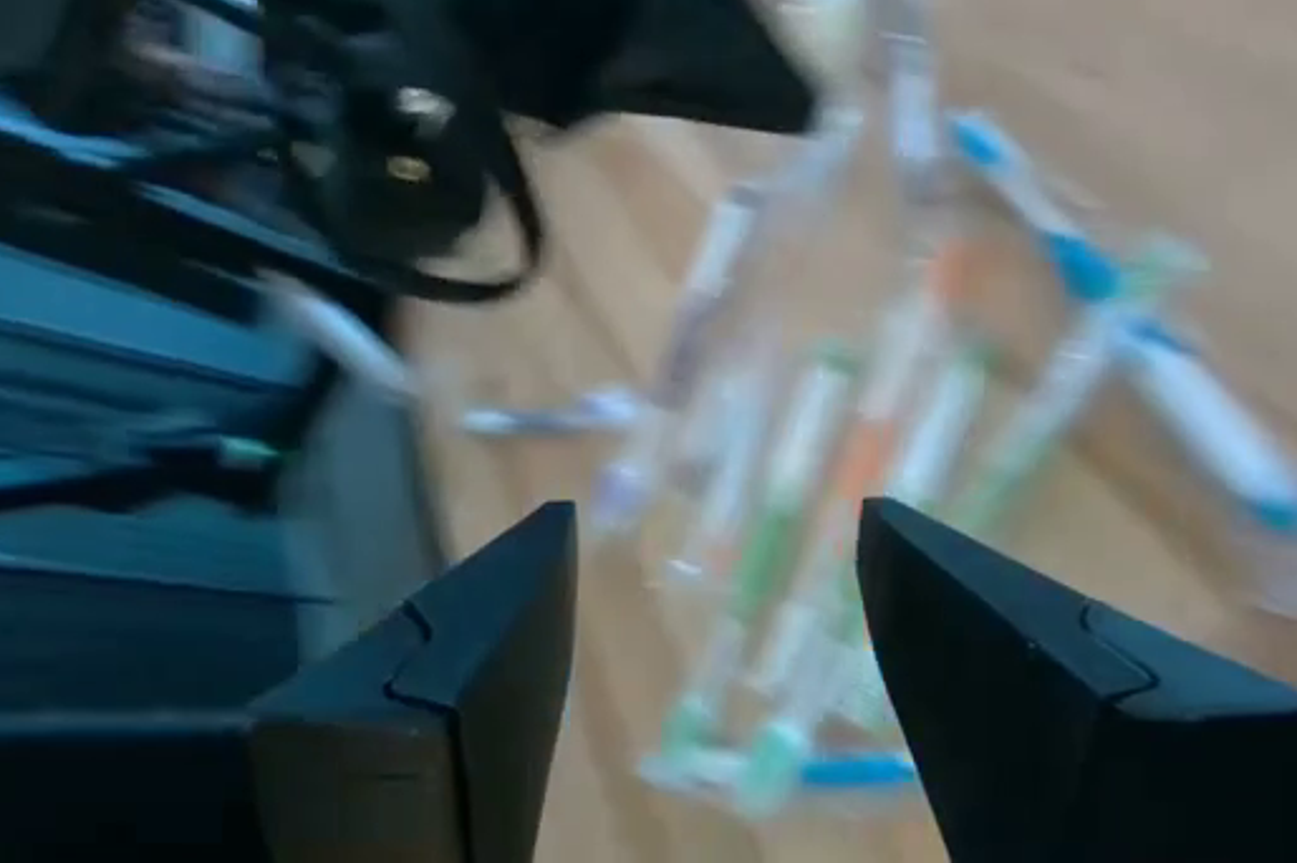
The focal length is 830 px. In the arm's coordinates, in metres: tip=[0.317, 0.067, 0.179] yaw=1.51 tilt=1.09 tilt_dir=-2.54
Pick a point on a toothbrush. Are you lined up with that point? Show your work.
Toothbrush: at (816, 417)
Spot straight below the gripper: (1220, 652)
Error right in the image ≈ -0.122 m
Error up in the image ≈ 0.105 m
Image right, in the arm's axes = (cos(yaw), sin(yaw)) = (cos(1.51), sin(1.51)) = (0.061, 0.998)
Image up, in the arm's axes = (-sin(yaw), cos(yaw)) = (-0.998, 0.061)
Move = error right × image right + error up × image up = -0.122 × (0.061, 0.998) + 0.105 × (-0.998, 0.061) = (-0.112, -0.115) m
Target = tip + move = (0.317, 0.067) + (-0.112, -0.115) = (0.205, -0.048) m
Distance to move = √((-0.112)² + (-0.115)²) = 0.161 m
Lined up (within 0.02 m)? 0.161 ≥ 0.02, so no
